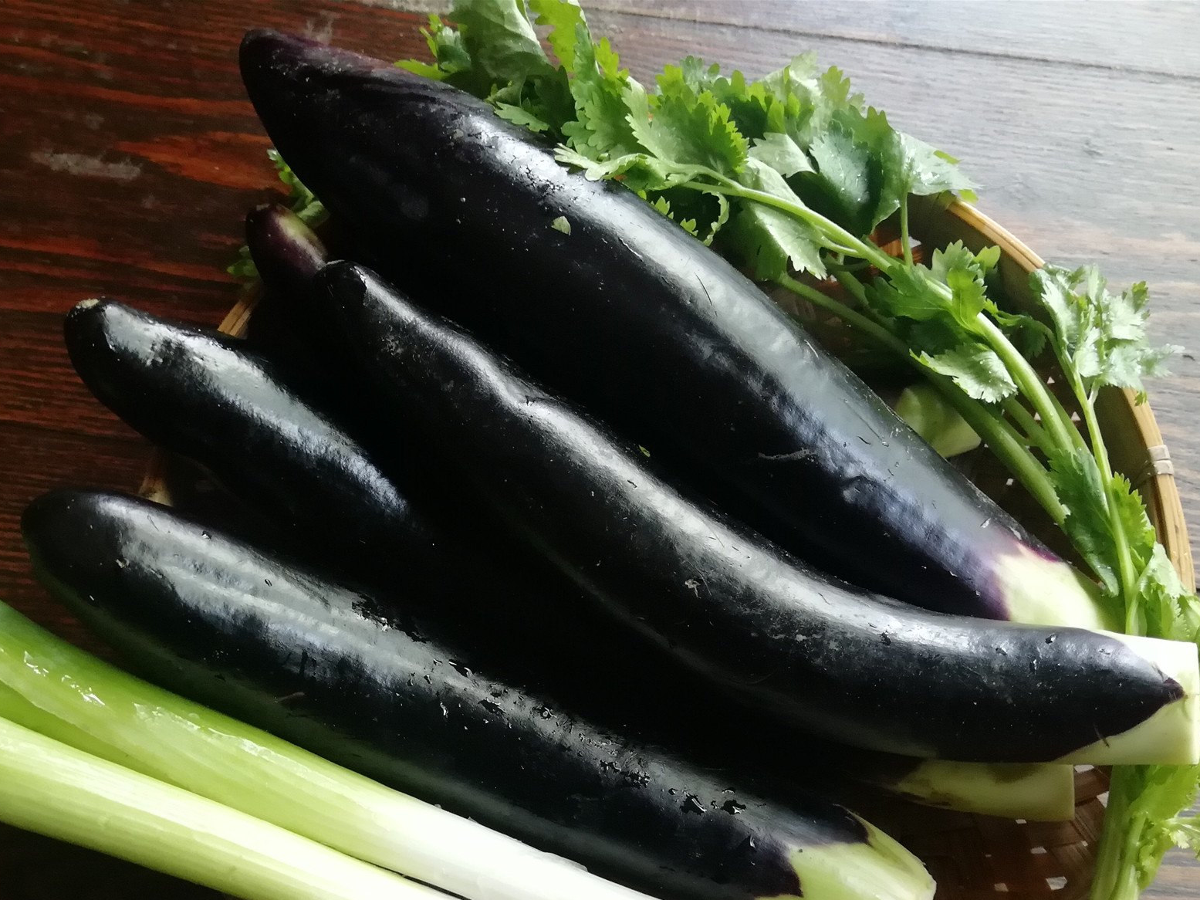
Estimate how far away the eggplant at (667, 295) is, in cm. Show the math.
Edge pixels: (242, 50), (1103, 627)
Physical size: about 31.0 cm
Apparent size = sqrt((1103 - 242)^2 + (627 - 50)^2) = 1036 px
Focal length: about 1200 px
Distance = focal length * physical size / apparent size = 1200 * 31.0 / 1036 = 35.9 cm
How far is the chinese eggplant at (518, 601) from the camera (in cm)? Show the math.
Edge pixels: (65, 314), (1042, 819)
Physical size: about 31.8 cm
Apparent size = sqrt((1042 - 65)^2 + (819 - 314)^2) = 1100 px
Distance = focal length * physical size / apparent size = 1200 * 31.8 / 1100 = 34.7 cm
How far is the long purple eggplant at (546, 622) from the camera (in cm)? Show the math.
Edge pixels: (68, 310), (1055, 820)
Physical size: about 32.1 cm
Apparent size = sqrt((1055 - 68)^2 + (820 - 310)^2) = 1111 px
Distance = focal length * physical size / apparent size = 1200 * 32.1 / 1111 = 34.7 cm
